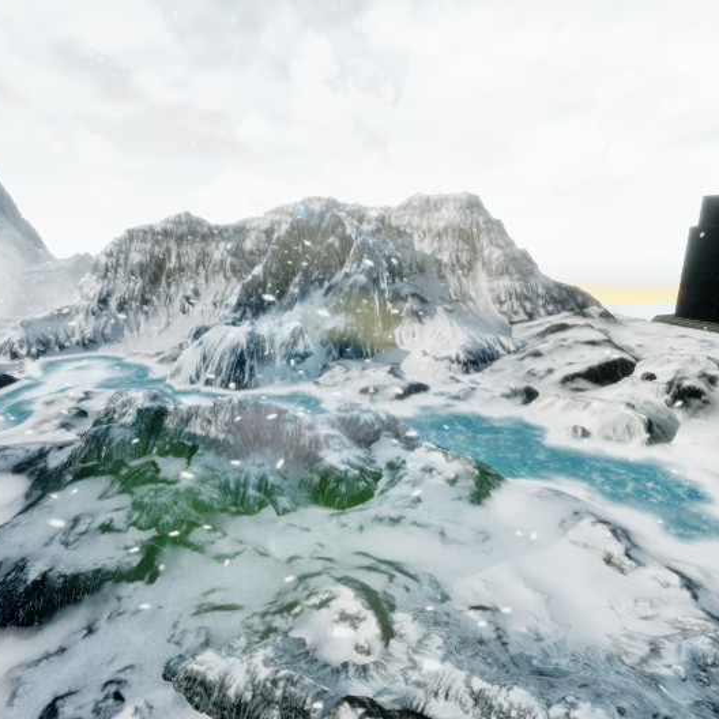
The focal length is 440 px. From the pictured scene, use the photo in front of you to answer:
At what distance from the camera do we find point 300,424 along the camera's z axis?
6473 millimetres

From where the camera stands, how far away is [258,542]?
476cm

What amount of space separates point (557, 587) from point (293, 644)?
8.84ft

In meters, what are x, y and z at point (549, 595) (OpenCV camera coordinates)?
(1.81, 2.27, 4.27)

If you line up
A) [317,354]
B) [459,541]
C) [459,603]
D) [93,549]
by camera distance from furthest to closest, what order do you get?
[317,354]
[459,541]
[93,549]
[459,603]

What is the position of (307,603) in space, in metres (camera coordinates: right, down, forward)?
(-0.46, 2.13, 3.72)

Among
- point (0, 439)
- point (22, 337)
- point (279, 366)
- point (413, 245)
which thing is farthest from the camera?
point (413, 245)

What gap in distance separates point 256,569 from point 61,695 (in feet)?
5.89

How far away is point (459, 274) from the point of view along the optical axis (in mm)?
17102

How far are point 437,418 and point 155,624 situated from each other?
668cm

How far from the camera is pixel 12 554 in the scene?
432cm

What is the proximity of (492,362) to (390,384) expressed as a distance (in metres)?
3.77

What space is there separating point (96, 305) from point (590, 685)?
18853 mm

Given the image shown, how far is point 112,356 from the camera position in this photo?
49.0 feet

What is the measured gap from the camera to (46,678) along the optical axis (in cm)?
317

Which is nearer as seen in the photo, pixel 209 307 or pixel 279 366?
pixel 279 366

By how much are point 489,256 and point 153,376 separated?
42.2 feet

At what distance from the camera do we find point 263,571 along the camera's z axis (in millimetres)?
4345

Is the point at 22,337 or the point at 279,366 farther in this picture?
the point at 22,337

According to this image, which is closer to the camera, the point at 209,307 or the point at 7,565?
the point at 7,565

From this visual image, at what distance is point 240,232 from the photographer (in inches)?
798

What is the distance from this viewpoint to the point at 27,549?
14.3 ft

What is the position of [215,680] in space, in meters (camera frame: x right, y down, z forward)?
(-1.04, 2.30, 3.01)
